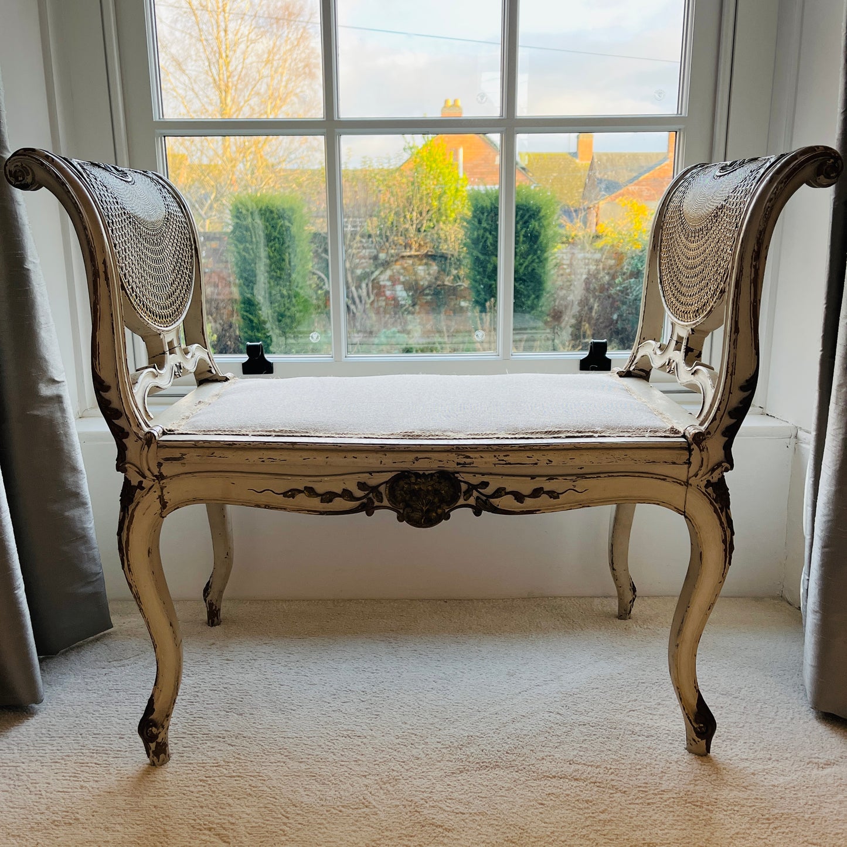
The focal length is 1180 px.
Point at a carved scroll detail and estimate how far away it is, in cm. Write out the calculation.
Position in the image: (425, 496)
Edges: (252, 489), (582, 491)
Apparent size = sqrt((582 - 252)^2 + (491 - 489)^2) = 330 px
True size: about 38.9 cm
Depth = focal length * true size / apparent size = 1180 * 38.9 / 330 = 139.1 cm
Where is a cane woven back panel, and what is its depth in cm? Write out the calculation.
Position in the image: (146, 242)
Edges: (119, 167), (176, 325)
Apparent size = sqrt((176 - 119)^2 + (325 - 167)^2) = 168 px
True size: about 21.3 cm
Depth = focal length * true size / apparent size = 1180 * 21.3 / 168 = 149.6 cm
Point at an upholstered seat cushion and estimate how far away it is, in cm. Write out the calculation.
Position in the image: (428, 407)
Edges: (161, 420), (677, 407)
Apparent size = sqrt((677 - 161)^2 + (420 - 407)^2) = 516 px
True size: about 63.9 cm
Depth = focal length * true size / apparent size = 1180 * 63.9 / 516 = 146.1 cm
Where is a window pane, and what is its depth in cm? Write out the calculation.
Position in the image: (585, 235)
Edges: (557, 350), (609, 134)
Apparent size = sqrt((609 - 557)^2 + (350 - 134)^2) = 222 px
True size: about 36.7 cm
Depth = focal length * true size / apparent size = 1180 * 36.7 / 222 = 195.1 cm
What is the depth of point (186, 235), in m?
1.66
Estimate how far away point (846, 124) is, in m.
1.43
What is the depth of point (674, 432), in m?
1.39
